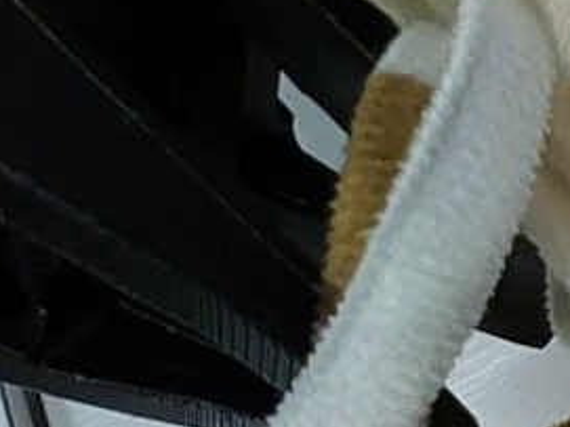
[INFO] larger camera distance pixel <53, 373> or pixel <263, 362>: Pixel <53, 373>
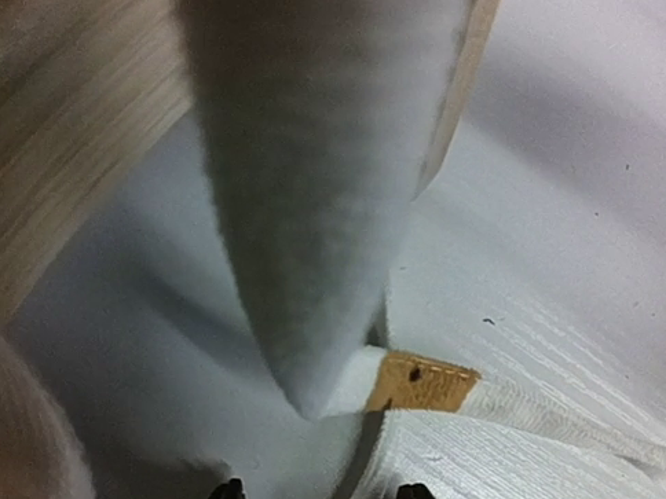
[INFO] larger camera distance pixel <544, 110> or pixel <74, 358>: Pixel <544, 110>
